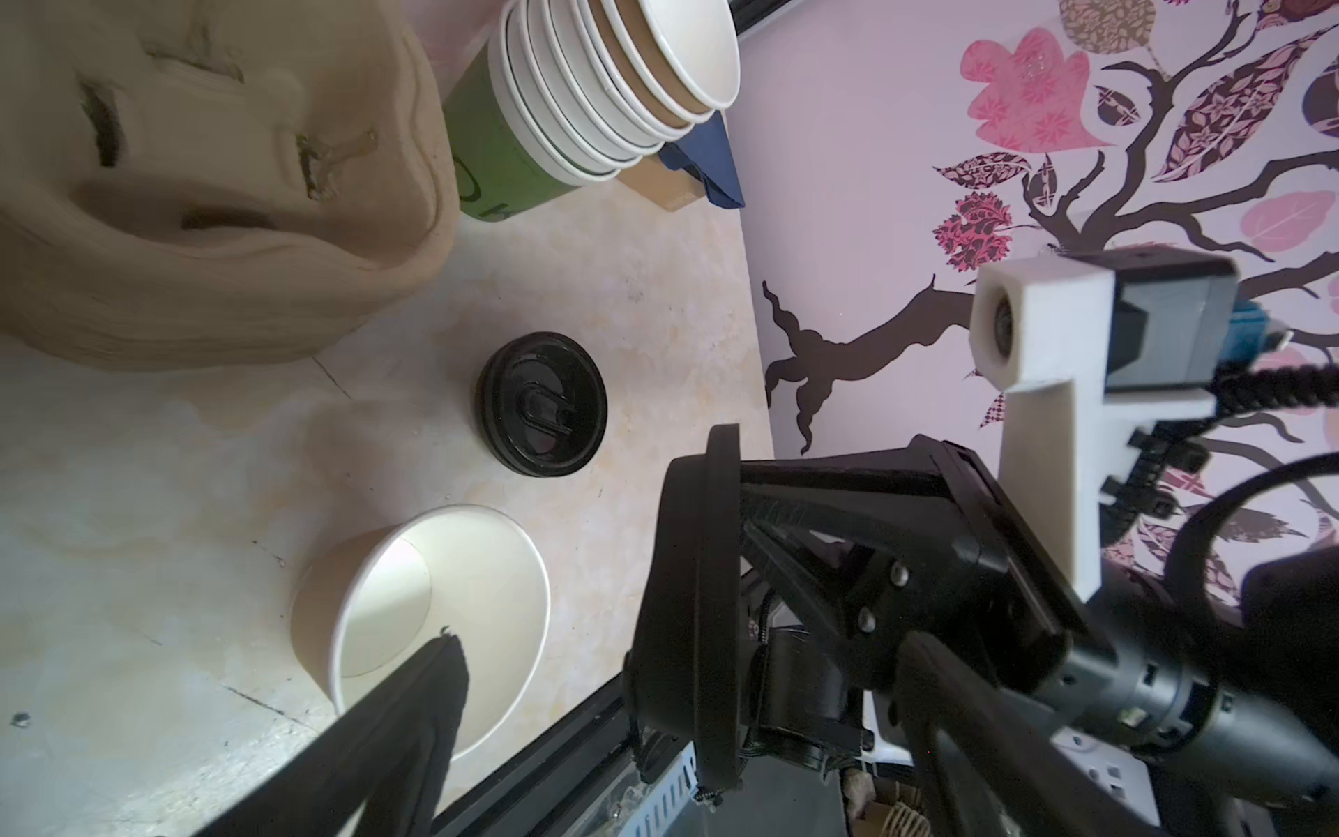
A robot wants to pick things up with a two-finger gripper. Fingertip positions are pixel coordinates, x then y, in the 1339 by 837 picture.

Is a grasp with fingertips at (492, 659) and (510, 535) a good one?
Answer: No

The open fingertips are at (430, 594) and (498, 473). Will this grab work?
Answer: Yes

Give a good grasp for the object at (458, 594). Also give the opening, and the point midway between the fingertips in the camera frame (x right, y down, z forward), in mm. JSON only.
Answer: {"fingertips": [[320, 718], [437, 483]], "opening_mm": 89, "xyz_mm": [-120, 72, 194]}

